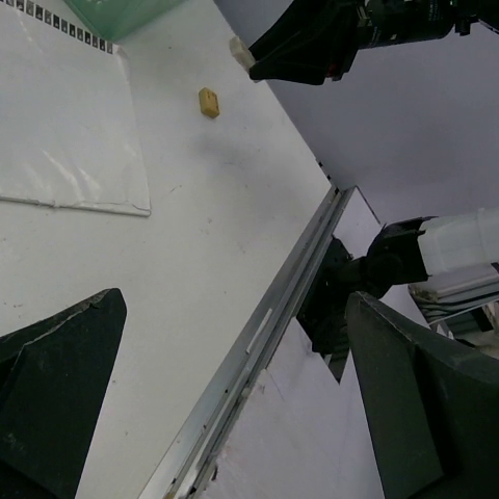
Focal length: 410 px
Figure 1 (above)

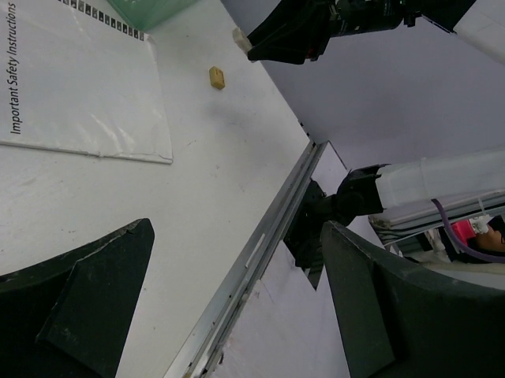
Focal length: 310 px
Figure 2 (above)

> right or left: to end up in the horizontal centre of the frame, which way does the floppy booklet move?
Right.
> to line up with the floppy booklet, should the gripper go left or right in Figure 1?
Left.
